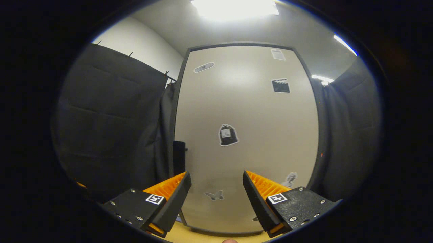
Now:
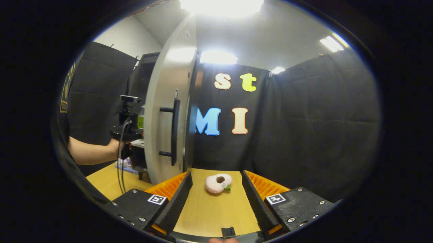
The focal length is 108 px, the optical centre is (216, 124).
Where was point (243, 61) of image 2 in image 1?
hidden
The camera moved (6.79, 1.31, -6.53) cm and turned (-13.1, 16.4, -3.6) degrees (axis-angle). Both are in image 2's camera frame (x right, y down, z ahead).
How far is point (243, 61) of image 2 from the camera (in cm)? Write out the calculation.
Match in image 1: hidden, so can't triangulate
Depth ≈ 115.4 cm
